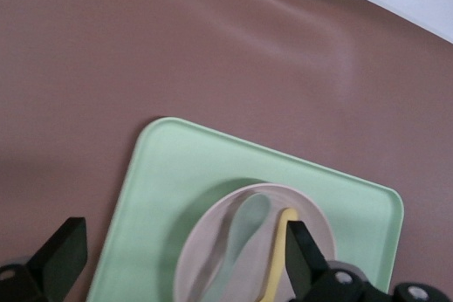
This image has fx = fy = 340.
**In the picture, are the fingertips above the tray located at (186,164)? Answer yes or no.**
no

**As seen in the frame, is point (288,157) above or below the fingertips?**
above

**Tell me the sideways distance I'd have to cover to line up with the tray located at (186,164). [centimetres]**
left by 1.3 centimetres

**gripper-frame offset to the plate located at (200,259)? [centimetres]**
right by 0.2 centimetres, then down by 10.6 centimetres, then forward by 17.4 centimetres

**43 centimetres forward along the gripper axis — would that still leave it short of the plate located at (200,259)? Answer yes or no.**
no

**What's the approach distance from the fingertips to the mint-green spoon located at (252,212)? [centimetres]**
~19.6 centimetres

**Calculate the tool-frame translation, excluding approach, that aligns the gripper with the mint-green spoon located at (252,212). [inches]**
right by 2.3 inches, then down by 2.5 inches

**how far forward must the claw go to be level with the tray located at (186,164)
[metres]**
~0.195 metres

